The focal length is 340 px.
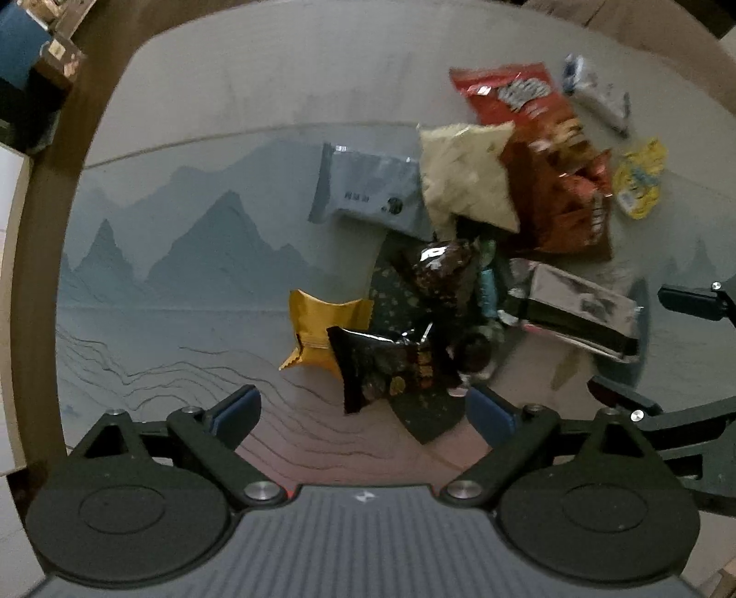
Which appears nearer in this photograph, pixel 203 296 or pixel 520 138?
pixel 520 138

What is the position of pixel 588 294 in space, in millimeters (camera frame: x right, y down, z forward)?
(171, -9, 224)

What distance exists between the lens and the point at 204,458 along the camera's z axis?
6.8cm

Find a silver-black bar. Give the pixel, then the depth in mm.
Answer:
[575, 308], 223 mm

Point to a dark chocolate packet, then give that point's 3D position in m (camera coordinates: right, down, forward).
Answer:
(392,367), at (0.018, 0.038, 0.213)

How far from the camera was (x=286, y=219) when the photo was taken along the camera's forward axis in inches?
9.29

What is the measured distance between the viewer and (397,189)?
9.17 inches

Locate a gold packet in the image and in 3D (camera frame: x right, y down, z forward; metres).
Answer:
(316, 330), at (-0.030, 0.016, 0.221)

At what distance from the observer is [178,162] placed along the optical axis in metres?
0.241

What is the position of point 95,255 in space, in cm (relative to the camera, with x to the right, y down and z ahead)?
(-24.3, -4.5, 24.2)

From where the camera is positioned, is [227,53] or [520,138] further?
[227,53]

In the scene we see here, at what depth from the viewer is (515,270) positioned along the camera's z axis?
22.9 cm

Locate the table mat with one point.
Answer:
[193, 239]

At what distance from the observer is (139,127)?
0.799 feet

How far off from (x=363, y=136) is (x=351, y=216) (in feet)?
0.211

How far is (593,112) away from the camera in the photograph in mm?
226

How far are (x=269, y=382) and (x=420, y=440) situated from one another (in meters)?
0.115

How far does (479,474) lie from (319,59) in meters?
0.308

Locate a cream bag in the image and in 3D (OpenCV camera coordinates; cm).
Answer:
[465, 179], at (6.4, -7.9, 20.0)

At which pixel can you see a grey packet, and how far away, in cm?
(368, 190), 23.3 cm

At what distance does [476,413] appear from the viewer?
121mm

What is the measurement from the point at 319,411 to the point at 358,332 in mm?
63
